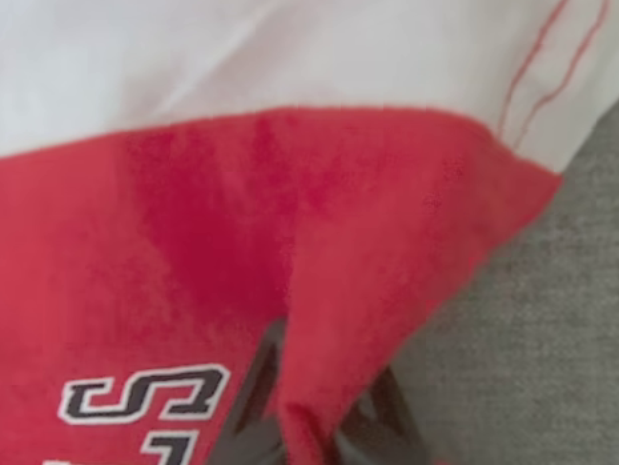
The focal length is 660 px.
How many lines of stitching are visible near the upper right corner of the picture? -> Two lines of stitching are visible there.
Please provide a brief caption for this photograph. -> Gripped cloth on a grey surface
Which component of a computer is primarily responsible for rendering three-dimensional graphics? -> The graphics processing unit
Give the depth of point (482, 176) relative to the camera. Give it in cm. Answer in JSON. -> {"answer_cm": 8.5}
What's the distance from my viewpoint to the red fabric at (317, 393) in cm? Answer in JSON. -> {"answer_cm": 8.2}
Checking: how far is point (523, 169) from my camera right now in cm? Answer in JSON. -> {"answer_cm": 8.7}
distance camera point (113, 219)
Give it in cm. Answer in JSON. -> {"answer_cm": 9.7}
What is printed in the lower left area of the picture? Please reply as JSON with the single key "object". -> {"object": "black lettering with a white outline"}
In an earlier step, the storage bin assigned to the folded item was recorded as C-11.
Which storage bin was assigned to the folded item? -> C-11
